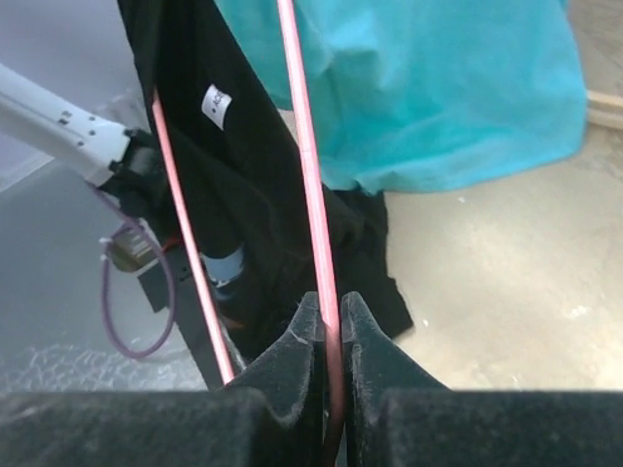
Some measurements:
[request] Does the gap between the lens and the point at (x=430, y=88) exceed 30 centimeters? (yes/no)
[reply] Yes
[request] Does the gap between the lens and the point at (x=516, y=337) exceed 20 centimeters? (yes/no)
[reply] Yes
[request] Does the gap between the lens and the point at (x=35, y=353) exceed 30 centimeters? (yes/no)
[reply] Yes
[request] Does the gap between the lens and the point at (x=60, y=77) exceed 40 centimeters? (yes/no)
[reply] Yes
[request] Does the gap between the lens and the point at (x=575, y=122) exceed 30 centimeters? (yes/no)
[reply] Yes
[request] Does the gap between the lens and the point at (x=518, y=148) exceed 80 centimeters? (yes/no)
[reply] No
